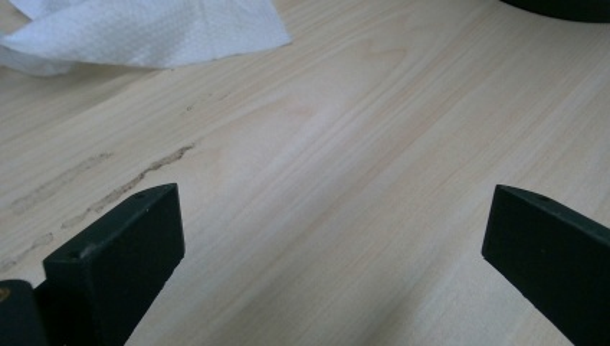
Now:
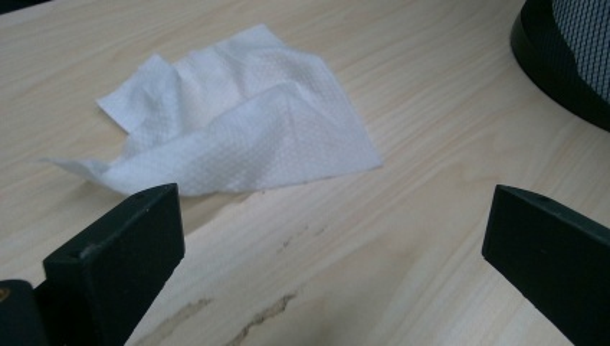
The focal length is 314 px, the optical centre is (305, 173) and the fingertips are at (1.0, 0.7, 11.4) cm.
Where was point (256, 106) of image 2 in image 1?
out of view
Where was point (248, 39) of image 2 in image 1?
out of view
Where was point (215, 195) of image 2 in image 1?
[121, 69]
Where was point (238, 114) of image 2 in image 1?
out of view
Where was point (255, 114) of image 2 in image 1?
out of view
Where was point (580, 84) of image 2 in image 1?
out of view
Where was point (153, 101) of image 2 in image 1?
out of view
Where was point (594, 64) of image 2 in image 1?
out of view
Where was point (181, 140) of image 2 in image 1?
[74, 6]
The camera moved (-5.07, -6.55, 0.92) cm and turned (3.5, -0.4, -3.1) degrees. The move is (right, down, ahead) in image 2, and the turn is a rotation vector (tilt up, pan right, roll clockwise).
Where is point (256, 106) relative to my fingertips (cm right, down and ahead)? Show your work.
Match in image 1: out of view, so can't triangulate
Depth: about 19.2 cm
Right of the camera = (x - centre x) * depth / focal length = (256 - 305) * 19.2 / 314 = -3.0 cm
Down from the camera = (y - centre y) * depth / focal length = (106 - 173) * 19.2 / 314 = -4.1 cm
From the fingertips = (right, down, depth) - fingertips = (-3.0, -4.1, 19.2) - (1.0, 0.7, 11.4) = (-4.0, -4.8, 7.8) cm
Would closing now pinch that exact spot? no
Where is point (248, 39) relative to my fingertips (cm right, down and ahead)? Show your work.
Match in image 1: out of view, so can't triangulate
Depth: about 25.8 cm
Right of the camera = (x - centre x) * depth / focal length = (248 - 305) * 25.8 / 314 = -4.7 cm
Down from the camera = (y - centre y) * depth / focal length = (39 - 173) * 25.8 / 314 = -11.0 cm
From the fingertips = (right, down, depth) - fingertips = (-4.7, -11.0, 25.8) - (1.0, 0.7, 11.4) = (-5.7, -11.7, 14.4) cm
Would closing now pinch that exact spot? no
